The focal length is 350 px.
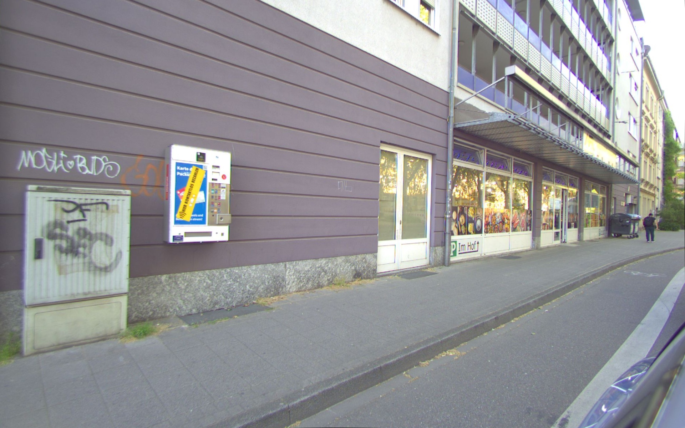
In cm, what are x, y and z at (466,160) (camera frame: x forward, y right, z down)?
(1104, 402, -148)

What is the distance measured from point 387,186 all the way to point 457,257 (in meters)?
3.13

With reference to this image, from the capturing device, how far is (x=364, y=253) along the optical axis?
629 centimetres

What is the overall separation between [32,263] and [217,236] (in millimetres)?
1646

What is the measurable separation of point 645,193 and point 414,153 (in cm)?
3530

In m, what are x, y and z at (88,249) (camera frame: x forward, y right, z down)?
(3.23, -2.27, 0.35)

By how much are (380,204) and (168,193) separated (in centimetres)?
393

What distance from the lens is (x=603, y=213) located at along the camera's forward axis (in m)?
20.1

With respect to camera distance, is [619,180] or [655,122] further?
[655,122]

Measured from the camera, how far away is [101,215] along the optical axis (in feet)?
10.8

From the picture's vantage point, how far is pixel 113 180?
364 cm

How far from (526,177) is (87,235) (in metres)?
12.3

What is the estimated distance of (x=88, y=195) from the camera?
3.23 metres

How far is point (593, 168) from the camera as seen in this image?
15548 millimetres

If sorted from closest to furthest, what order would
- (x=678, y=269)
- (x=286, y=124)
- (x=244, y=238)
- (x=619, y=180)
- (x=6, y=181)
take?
(x=6, y=181) → (x=244, y=238) → (x=286, y=124) → (x=678, y=269) → (x=619, y=180)

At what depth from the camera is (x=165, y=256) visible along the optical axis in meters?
4.01

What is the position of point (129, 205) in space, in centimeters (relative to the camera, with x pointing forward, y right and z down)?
(347, -205, -4)

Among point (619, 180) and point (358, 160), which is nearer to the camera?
point (358, 160)

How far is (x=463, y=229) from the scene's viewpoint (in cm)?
896

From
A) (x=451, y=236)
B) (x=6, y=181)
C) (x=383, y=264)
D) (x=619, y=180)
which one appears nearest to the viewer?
(x=6, y=181)

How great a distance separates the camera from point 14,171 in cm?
313

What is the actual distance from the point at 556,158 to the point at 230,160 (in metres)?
13.3

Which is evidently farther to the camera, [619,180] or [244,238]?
[619,180]
